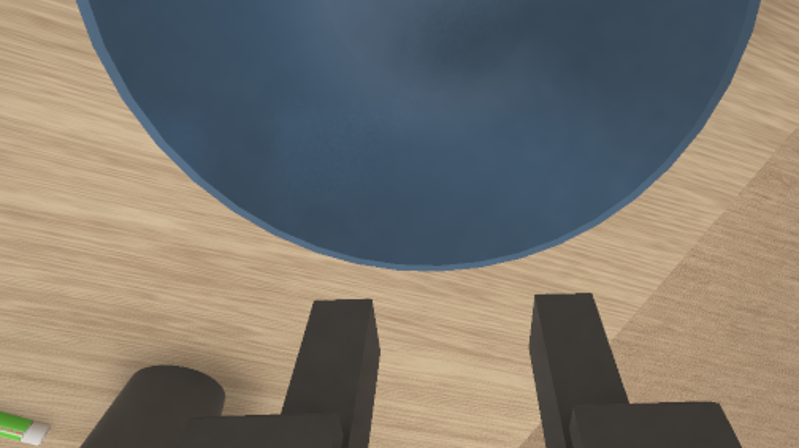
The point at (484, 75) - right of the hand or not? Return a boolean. True
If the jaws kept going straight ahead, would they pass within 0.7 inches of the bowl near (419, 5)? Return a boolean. False
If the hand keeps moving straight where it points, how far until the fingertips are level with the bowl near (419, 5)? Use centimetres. About 10.4 centimetres.
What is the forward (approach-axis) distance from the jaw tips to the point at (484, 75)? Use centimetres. About 10.4 centimetres.
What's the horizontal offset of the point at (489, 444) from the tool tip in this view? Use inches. Right 1.0 inches.
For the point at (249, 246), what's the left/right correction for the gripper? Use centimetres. Left 9.6 centimetres.
